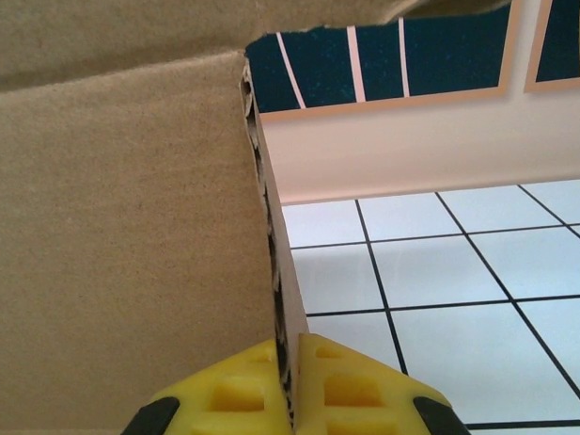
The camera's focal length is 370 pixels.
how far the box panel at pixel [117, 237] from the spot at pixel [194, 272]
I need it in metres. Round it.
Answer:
0.02 m.
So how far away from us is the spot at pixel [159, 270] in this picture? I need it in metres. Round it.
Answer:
0.10 m.
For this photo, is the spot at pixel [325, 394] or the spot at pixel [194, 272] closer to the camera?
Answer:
The spot at pixel [325, 394].
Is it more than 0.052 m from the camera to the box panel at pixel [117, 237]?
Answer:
Yes.
